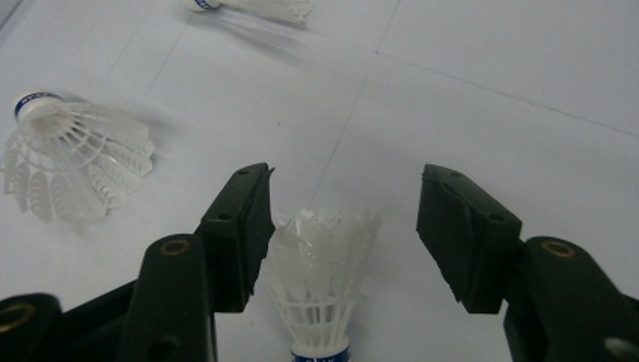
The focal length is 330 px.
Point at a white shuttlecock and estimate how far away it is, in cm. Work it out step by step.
Position in the image: (76, 162)
Edges: (62, 219), (91, 105)
Size in the image = √((91 - 62)² + (219 - 105)²) = 118 px
Real size ≈ 6.6 cm
Distance = focal length × real size / size in the image = 330 × 6.6 / 118 = 18.5 cm
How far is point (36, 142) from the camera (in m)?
0.187
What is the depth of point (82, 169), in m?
0.187
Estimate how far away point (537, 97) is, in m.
0.179
